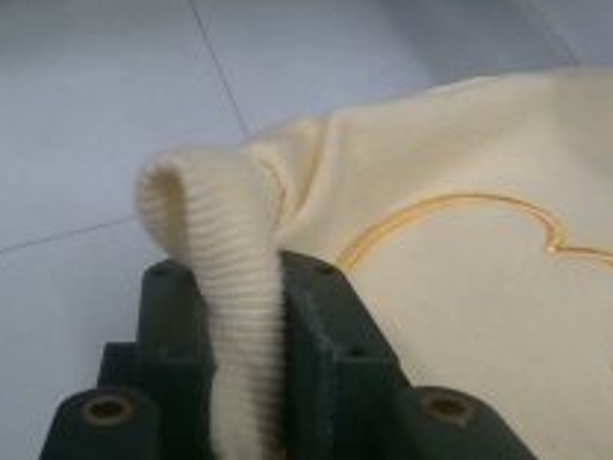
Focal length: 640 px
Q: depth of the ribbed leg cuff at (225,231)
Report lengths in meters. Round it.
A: 0.09 m
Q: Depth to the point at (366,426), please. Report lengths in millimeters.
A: 76 mm
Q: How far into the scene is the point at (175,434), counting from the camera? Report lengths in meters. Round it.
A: 0.07 m
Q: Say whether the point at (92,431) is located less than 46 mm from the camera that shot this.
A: No
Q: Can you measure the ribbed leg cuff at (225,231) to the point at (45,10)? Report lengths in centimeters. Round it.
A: 14 cm
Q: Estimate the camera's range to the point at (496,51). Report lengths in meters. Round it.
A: 0.19 m
